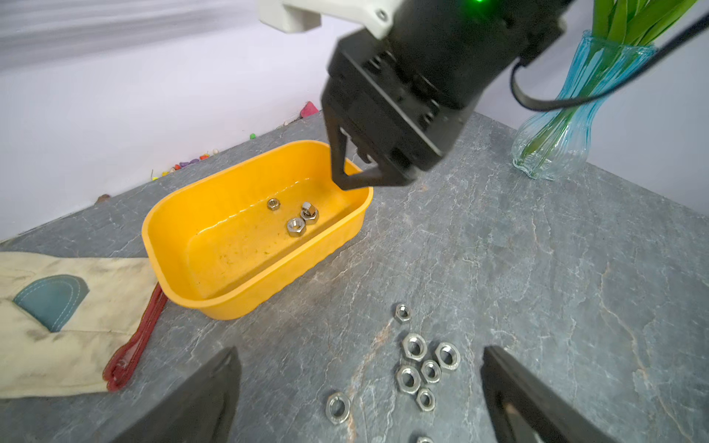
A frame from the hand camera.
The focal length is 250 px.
TCP lateral offset to the nut near column 407, row 374 = 4.9 centimetres right
forward TCP travel left to the nut near column 407, row 374 = 9.3 centimetres
